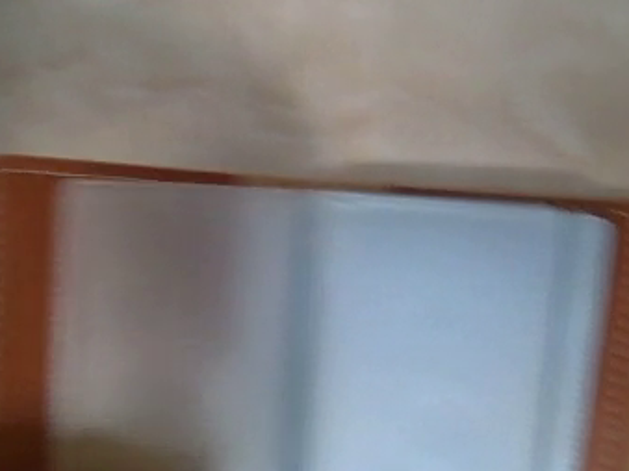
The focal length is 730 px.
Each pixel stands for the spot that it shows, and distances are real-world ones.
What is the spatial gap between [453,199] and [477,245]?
1.2 cm

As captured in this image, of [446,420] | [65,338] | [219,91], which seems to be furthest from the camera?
[219,91]

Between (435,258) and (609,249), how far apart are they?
0.04 metres

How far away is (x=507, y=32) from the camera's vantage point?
0.549 feet

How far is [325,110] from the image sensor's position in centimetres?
18.6

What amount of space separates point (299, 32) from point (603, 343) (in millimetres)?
104

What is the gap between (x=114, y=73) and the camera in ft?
0.70

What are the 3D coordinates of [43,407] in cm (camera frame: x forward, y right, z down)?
(15.2, -5.8, 3.7)

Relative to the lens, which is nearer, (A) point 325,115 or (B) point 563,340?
(B) point 563,340

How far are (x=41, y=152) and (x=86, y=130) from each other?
19 millimetres

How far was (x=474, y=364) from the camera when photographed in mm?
171

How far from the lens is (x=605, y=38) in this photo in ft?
0.52

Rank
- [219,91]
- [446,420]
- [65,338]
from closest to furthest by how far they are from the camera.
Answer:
[65,338], [446,420], [219,91]

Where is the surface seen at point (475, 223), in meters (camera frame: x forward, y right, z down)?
(0.171, 0.037, -0.003)

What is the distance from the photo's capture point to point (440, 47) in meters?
0.17

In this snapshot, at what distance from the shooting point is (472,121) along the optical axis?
17.1 cm

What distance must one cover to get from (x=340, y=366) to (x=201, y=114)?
7.7 centimetres

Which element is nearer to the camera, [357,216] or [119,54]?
[357,216]

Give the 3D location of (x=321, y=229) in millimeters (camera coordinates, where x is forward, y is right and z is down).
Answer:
(186, 2, -1)

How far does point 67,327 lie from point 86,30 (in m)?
0.10

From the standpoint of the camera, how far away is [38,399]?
0.496ft

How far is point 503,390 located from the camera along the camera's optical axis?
16.8 cm

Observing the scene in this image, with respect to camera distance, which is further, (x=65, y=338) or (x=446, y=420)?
(x=446, y=420)
